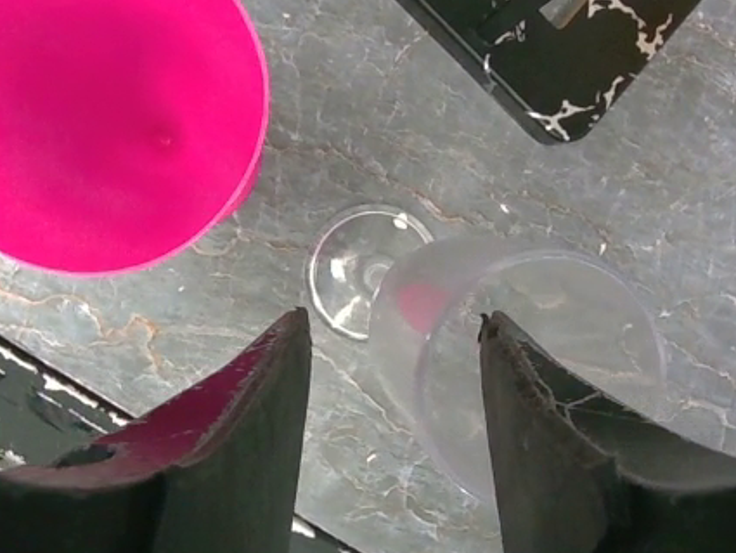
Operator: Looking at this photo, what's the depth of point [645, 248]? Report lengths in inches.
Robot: Around 14.1 inches
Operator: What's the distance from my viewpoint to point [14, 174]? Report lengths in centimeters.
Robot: Around 18.6 centimeters
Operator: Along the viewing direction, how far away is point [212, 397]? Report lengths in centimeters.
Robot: Around 9.9 centimeters
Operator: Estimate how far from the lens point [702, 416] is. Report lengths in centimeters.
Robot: Around 37.5 centimeters
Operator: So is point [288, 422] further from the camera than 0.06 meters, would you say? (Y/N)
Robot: Y
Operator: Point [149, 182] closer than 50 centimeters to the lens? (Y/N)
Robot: Y
